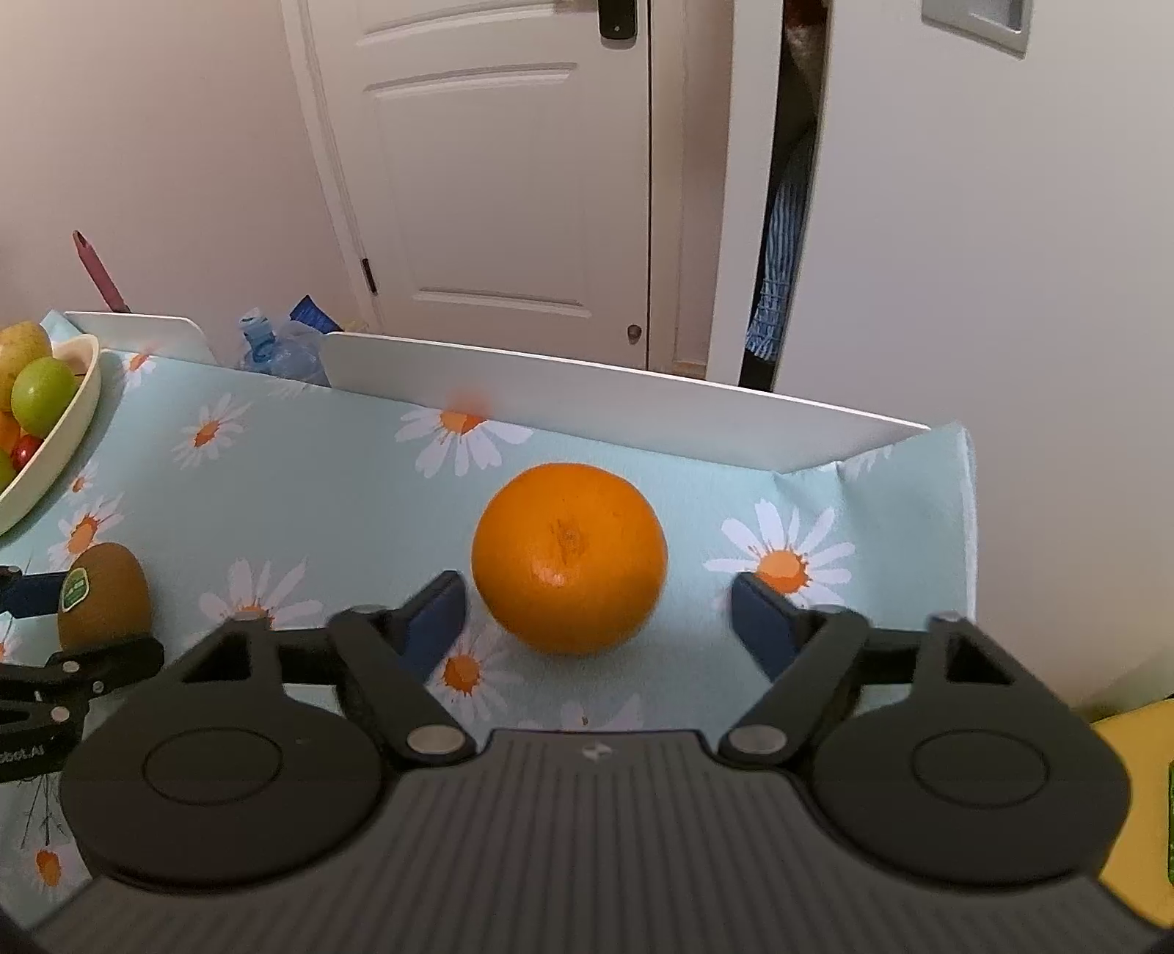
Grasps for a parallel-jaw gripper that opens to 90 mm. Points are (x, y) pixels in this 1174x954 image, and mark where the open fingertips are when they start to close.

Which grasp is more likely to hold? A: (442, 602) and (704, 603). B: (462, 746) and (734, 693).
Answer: A

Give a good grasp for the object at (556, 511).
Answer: [[448, 600], [693, 556]]

